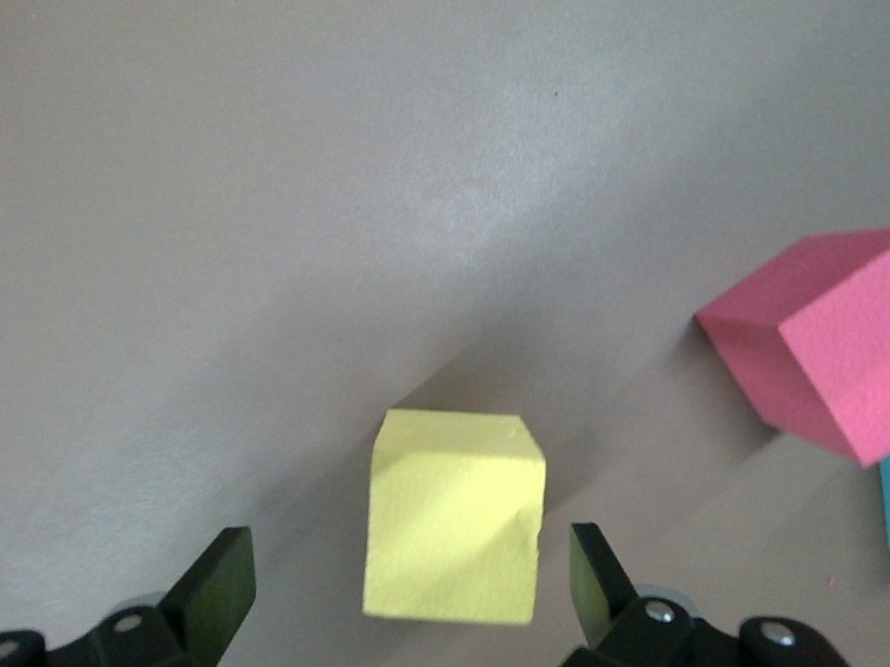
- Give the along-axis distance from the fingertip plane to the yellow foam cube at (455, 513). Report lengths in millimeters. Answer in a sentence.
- Projected onto the approach axis, the distance from the fingertips to the yellow foam cube at (455, 513) comes to 12 mm.
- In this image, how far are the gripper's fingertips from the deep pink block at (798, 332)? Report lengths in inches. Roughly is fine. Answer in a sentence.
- The Euclidean distance from the gripper fingertips to the deep pink block at (798, 332) is 6 in.
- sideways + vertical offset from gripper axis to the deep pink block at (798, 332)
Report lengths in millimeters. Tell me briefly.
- The gripper should go 128 mm right and 59 mm up.
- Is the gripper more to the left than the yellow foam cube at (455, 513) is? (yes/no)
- yes
